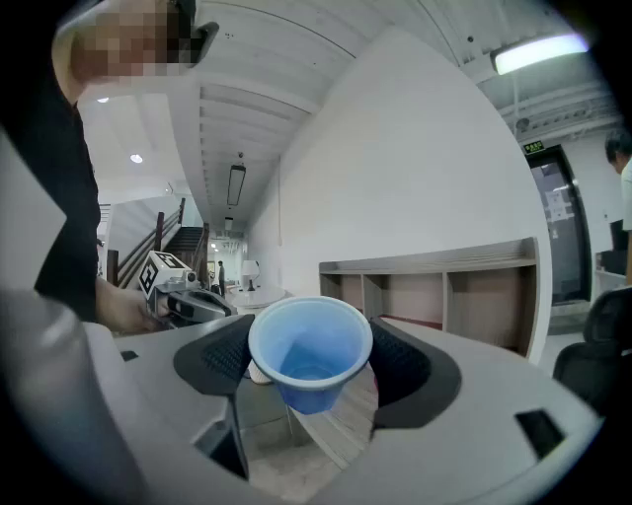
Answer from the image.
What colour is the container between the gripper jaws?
Light blue
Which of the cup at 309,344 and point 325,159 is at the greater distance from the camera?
point 325,159
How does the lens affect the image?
The wide-angle lens bends straight lines and leaves dark corners around the view.
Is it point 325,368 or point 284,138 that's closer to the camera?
point 325,368
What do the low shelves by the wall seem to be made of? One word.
Wood
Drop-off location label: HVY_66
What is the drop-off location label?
The drop-off location label is HVY_66.
